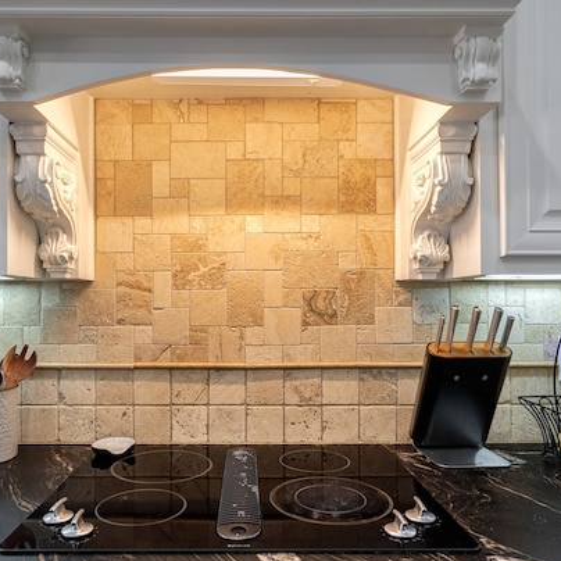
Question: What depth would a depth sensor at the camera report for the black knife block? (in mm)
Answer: ~1003 mm

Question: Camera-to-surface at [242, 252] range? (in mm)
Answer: ~1099 mm

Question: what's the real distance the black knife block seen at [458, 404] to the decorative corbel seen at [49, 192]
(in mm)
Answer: ~779 mm

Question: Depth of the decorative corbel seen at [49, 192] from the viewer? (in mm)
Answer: ~905 mm

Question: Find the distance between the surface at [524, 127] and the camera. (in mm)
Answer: ~867 mm

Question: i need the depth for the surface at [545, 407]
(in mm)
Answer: ~1038 mm

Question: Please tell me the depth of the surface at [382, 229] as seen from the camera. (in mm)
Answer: ~1099 mm

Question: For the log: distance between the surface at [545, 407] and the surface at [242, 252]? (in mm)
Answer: ~625 mm

